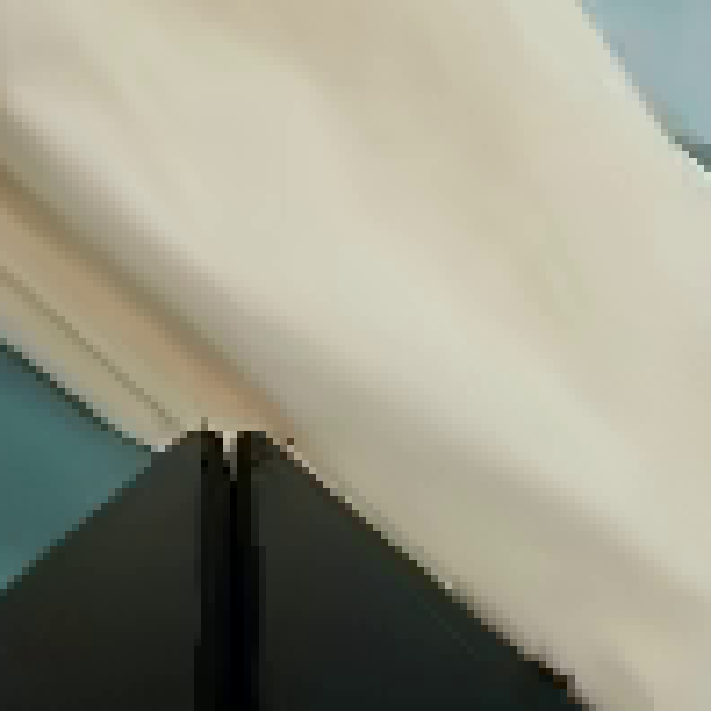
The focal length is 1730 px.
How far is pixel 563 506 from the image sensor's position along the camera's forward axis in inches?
18.21

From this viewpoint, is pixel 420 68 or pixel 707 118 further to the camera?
pixel 707 118

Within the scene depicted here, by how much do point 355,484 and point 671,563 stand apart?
0.114m

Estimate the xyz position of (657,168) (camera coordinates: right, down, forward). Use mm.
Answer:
(86, -54, 497)

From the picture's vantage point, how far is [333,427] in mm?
410

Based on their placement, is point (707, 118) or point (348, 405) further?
point (707, 118)

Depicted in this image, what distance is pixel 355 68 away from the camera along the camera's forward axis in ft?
1.389

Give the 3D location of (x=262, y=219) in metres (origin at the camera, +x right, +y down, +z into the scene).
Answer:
(-0.021, -0.031, 0.393)

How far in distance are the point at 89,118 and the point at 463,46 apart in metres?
0.128

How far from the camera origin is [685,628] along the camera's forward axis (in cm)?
48.9

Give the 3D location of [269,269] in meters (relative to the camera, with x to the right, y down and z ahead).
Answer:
(-0.020, -0.020, 0.394)

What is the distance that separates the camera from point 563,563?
465 millimetres

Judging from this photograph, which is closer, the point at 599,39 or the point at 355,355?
the point at 355,355

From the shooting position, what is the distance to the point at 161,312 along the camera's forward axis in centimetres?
37.7

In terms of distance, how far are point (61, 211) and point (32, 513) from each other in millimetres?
64

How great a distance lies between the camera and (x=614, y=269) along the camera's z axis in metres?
0.484

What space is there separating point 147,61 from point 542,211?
0.134m

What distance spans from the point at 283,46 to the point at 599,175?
4.51 inches

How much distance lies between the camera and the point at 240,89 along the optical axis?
0.395 metres

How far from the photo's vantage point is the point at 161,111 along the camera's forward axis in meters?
0.373

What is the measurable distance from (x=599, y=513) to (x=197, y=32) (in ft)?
0.575
